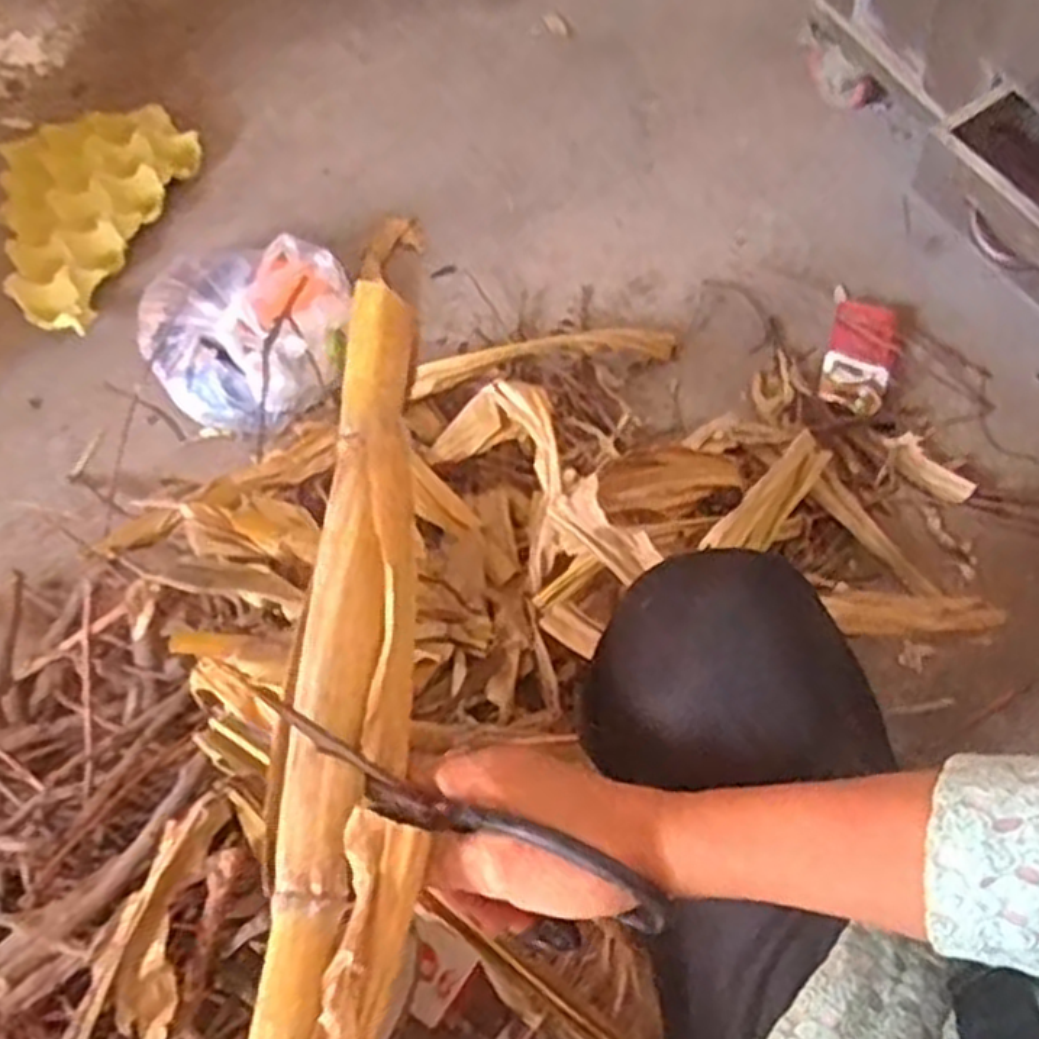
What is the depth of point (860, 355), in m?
0.97
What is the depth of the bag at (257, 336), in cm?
97.7
